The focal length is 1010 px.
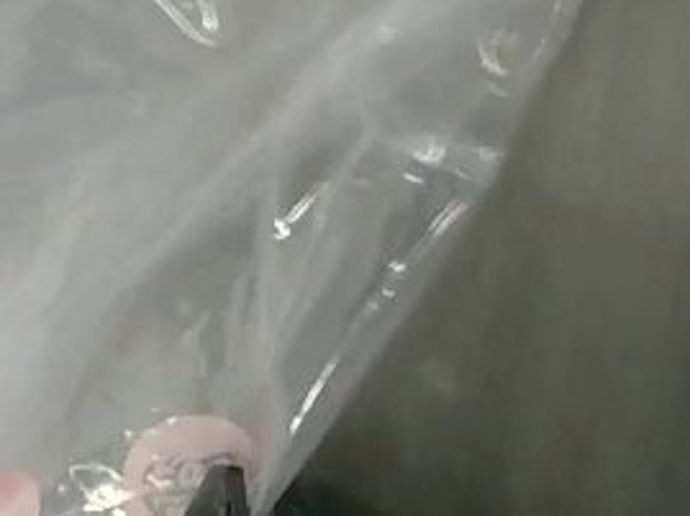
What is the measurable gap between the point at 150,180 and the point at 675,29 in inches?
2.81

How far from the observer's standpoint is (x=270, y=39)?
0.126 m

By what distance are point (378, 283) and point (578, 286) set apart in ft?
0.081

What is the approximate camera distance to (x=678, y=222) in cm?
10.1

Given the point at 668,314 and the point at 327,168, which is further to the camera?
the point at 327,168

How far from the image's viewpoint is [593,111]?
0.104 m

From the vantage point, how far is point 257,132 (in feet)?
0.421

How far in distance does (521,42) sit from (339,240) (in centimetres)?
3.2

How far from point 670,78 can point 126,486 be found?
9.7 centimetres

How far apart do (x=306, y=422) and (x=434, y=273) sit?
0.028 meters

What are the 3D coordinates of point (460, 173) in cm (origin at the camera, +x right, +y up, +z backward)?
(1.3, 0.9, -11.4)

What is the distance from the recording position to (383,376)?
0.125 meters

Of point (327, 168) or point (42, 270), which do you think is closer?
point (327, 168)

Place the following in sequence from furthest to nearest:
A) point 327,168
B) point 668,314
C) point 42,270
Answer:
1. point 42,270
2. point 327,168
3. point 668,314

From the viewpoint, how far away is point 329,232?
0.124m

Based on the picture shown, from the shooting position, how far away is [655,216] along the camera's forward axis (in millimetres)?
102

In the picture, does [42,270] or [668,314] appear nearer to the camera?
[668,314]

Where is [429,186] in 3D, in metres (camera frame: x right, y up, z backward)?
(0.009, 0.008, -0.116)

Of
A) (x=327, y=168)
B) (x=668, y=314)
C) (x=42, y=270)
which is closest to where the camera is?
(x=668, y=314)

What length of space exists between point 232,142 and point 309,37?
0.017m

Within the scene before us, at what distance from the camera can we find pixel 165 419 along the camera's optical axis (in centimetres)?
14.4

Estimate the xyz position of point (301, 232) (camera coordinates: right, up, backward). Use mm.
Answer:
(-6, 3, -126)

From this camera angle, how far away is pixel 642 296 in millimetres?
104
